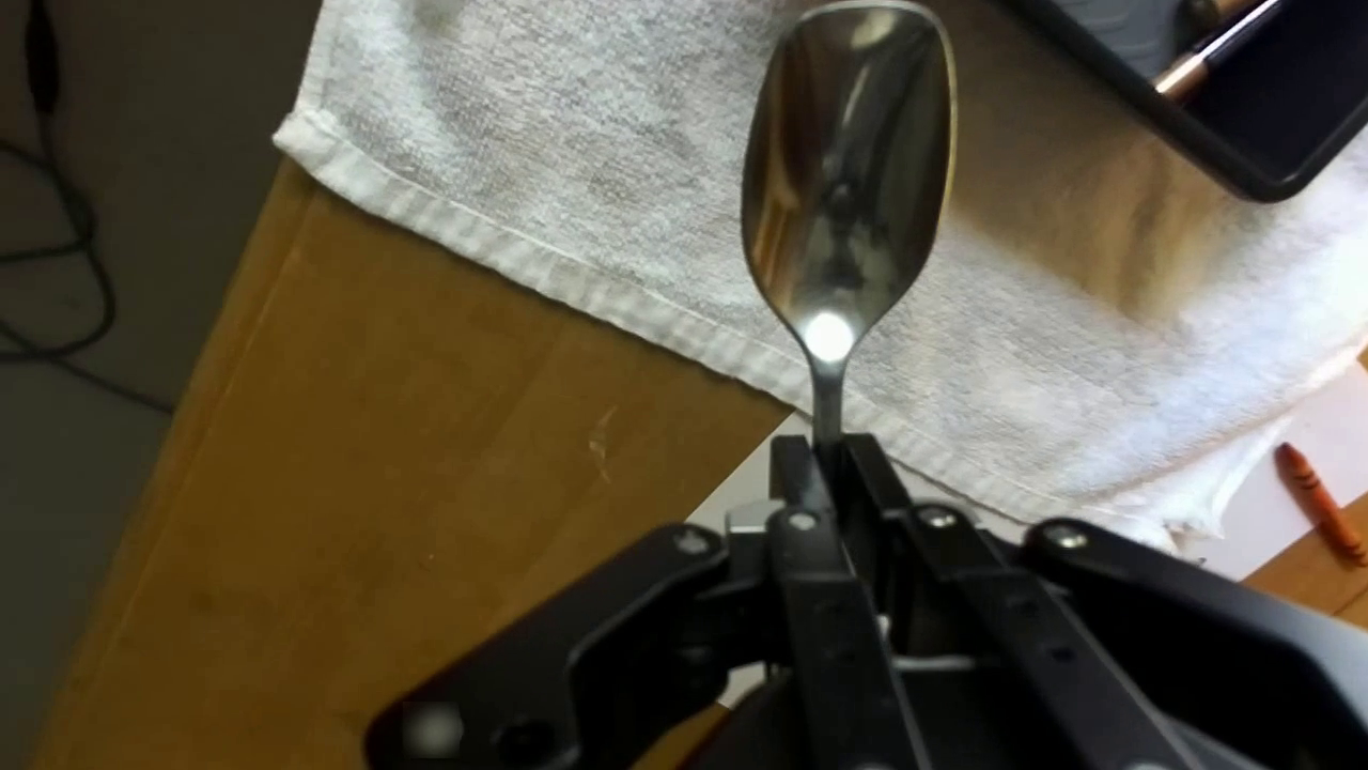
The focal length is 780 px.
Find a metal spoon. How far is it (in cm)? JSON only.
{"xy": [852, 126], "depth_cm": 15.1}
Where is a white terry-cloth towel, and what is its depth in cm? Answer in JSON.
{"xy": [1133, 308], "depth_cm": 27.7}
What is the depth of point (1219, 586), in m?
0.108
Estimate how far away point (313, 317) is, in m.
0.257
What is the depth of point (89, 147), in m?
0.936
